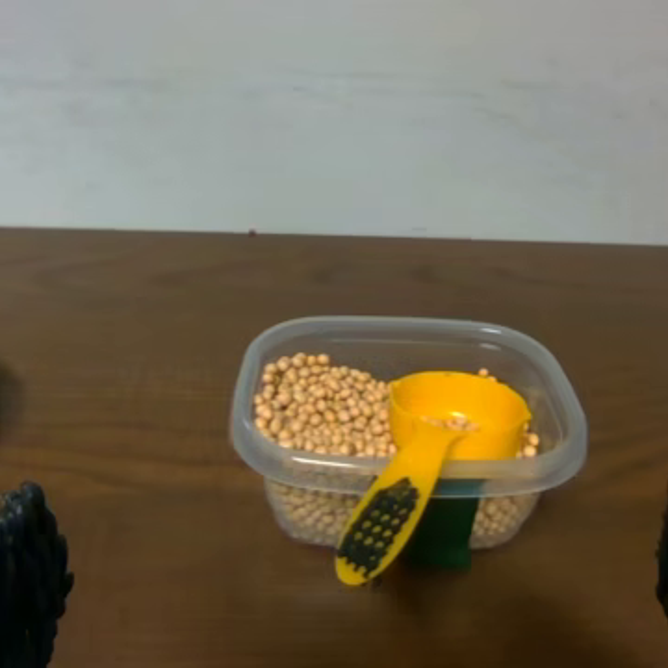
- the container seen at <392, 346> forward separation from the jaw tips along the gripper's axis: 9 in
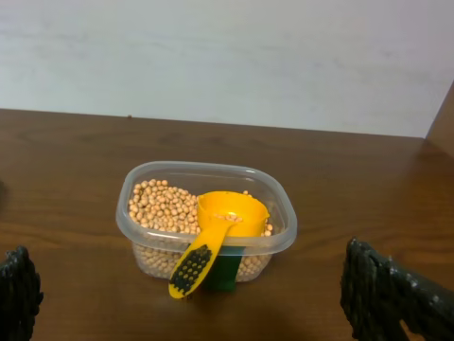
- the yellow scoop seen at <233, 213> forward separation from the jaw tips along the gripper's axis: 7 in
